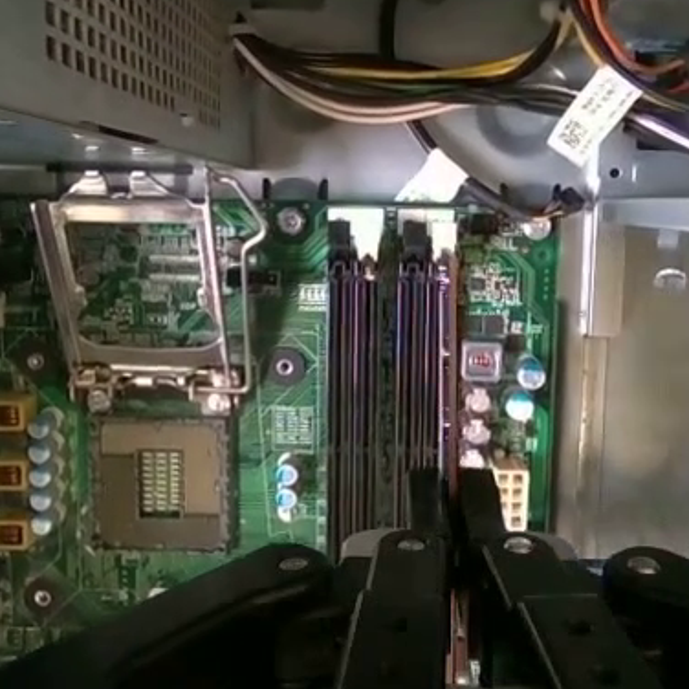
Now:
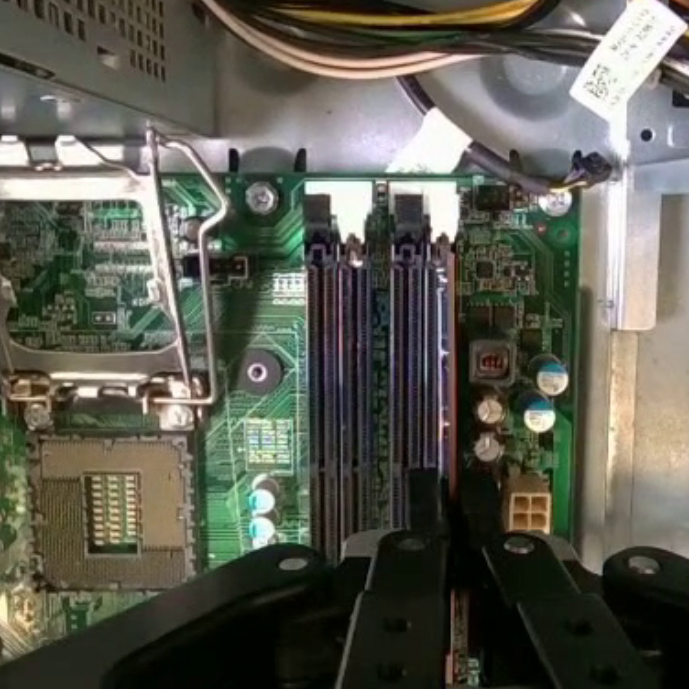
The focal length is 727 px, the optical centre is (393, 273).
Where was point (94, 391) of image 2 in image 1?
[149, 380]
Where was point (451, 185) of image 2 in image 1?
[450, 213]
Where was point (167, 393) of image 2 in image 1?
[209, 383]
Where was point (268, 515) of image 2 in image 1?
[292, 487]
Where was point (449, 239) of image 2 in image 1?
[448, 258]
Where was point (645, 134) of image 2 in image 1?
[614, 172]
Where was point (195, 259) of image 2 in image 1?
[236, 272]
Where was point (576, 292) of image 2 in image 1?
[554, 303]
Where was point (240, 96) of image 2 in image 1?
[272, 132]
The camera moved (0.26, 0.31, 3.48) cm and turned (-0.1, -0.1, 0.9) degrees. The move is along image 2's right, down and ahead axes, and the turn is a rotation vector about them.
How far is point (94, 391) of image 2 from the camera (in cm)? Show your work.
Match in image 1: (149, 380)
Lens distortion: small
Without the rotation = (149, 380) rotated by (0.1, 0.1, -0.9) degrees = (152, 382)
Parallax in x = 152 - 94 = 58 px
Pixels from centre = 152 - 393 = -241 px
Depth = (focal length * move right - pixels from centre * move ahead) / parallax = (727 * 0.26 - (-241) * 3.48) / 58 = (189.02 - (-838.68)) / 58 = 1027.7 / 58 = 17.7 cm
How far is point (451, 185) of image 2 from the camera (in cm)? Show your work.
Match in image 1: (450, 213)
Lens distortion: small
Without the rotation = (450, 213) rotated by (0.1, 0.1, -0.9) degrees = (450, 211)
Parallax in y = 211 - 185 = 26 px
Pixels from centre = 211 - 273 = -62 px
Depth = (focal length * move down - pixels from centre * move ahead) / parallax = (727 * 0.31 - (-62) * 3.48) / 26 = (225.37 - (-215.76)) / 26 = 441.13 / 26 = 17.0 cm
